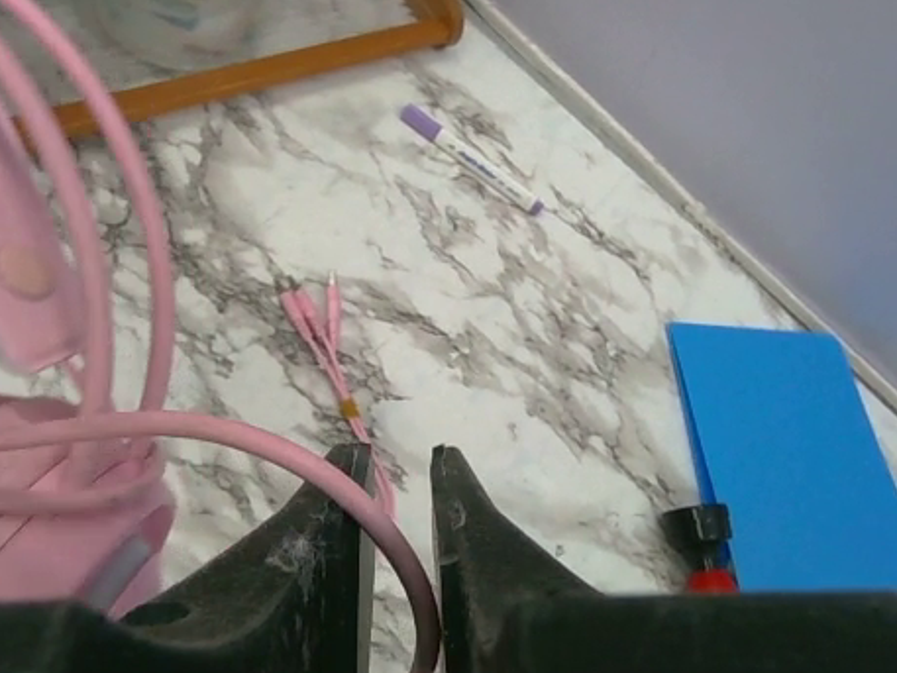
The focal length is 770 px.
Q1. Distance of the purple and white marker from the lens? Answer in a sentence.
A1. That's 561 millimeters.

